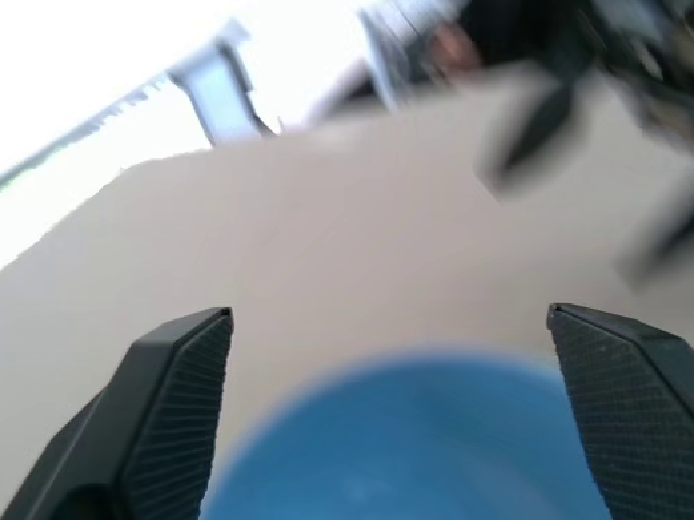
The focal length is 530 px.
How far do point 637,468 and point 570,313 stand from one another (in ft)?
0.106

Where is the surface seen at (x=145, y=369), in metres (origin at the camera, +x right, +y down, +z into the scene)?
(-0.028, 0.015, 0.072)

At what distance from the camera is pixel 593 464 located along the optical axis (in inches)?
3.38

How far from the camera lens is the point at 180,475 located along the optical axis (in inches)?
2.79

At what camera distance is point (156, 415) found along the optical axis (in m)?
0.064

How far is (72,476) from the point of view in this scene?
0.189ft

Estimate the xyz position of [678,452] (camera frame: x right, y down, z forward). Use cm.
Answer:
(4.1, 2.4, 6.4)

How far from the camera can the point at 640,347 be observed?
0.244 ft

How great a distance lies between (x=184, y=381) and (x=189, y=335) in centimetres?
1.0

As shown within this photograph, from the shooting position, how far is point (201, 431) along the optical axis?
0.081 metres

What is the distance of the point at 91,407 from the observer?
0.066 meters

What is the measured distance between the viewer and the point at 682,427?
6.3 cm

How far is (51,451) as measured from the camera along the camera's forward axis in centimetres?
6.2

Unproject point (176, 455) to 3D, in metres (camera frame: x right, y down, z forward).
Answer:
(-0.023, 0.026, 0.070)
